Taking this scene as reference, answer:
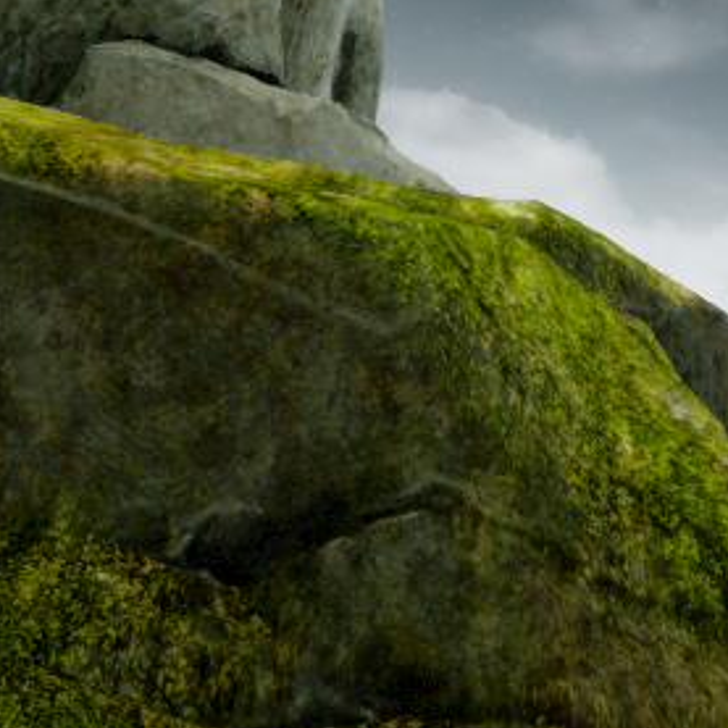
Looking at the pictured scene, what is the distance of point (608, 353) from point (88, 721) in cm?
146

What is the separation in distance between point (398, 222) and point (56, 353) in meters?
0.77

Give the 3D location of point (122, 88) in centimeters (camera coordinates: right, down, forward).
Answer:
(-216, -247, 706)

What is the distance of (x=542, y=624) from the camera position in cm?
149

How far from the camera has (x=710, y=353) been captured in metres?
3.56

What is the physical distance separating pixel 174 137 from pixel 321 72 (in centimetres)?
696

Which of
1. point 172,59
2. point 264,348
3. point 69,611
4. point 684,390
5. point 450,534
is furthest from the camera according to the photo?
point 172,59

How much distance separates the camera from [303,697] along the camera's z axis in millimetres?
1410

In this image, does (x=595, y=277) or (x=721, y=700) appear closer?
(x=721, y=700)

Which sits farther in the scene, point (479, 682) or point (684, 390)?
point (684, 390)

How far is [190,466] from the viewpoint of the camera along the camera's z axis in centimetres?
156

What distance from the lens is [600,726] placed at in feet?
4.76

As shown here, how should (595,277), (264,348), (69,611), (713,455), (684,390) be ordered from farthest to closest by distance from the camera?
(595,277)
(684,390)
(713,455)
(264,348)
(69,611)

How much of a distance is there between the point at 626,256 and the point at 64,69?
21.0ft

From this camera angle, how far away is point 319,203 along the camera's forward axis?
1815 mm

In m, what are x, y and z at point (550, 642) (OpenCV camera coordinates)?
(0.26, 0.40, 1.48)

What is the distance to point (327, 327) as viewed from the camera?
5.35 ft

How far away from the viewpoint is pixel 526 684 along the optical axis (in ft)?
4.74

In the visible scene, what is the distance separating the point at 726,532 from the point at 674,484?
4.3 inches

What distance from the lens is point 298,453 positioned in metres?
1.56

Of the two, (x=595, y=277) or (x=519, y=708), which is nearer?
(x=519, y=708)

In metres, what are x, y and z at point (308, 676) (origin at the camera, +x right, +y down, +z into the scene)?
(-0.10, 0.46, 1.42)

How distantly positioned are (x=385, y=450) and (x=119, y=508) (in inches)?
18.9
